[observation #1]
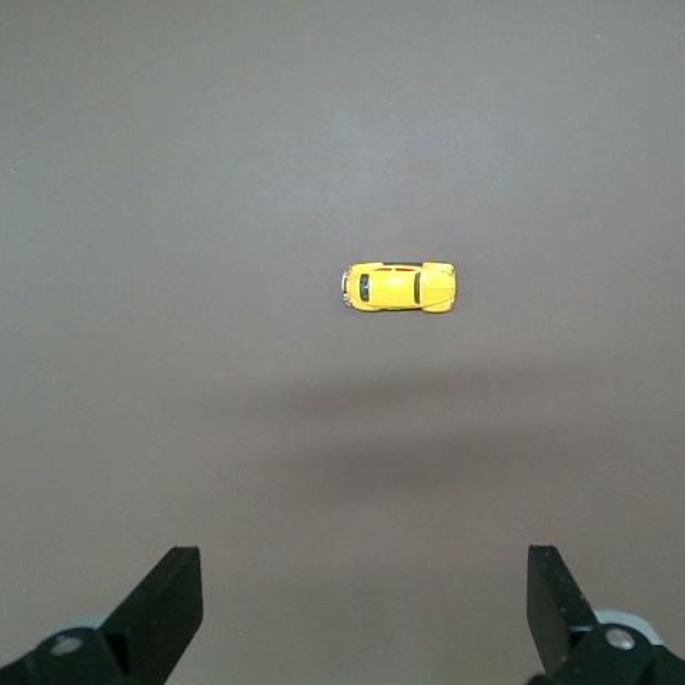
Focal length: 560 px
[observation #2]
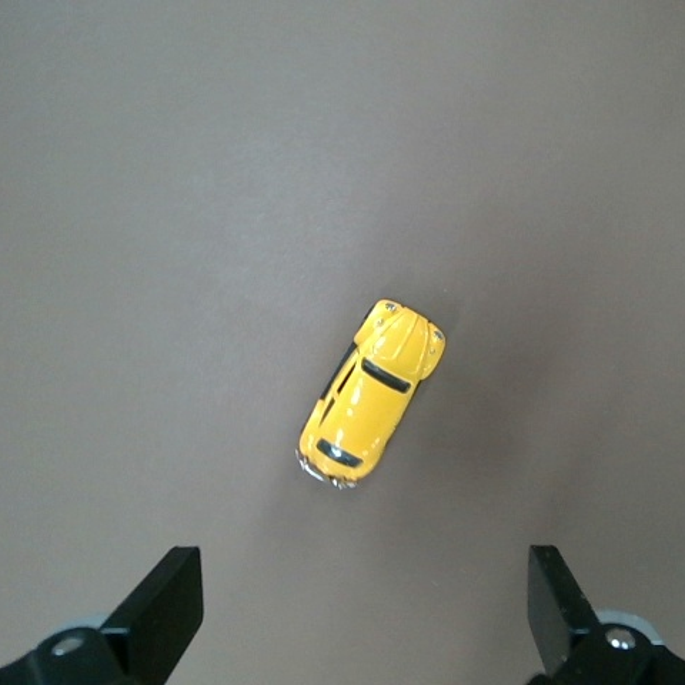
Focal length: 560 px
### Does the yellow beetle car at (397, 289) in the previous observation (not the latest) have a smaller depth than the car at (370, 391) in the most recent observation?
no

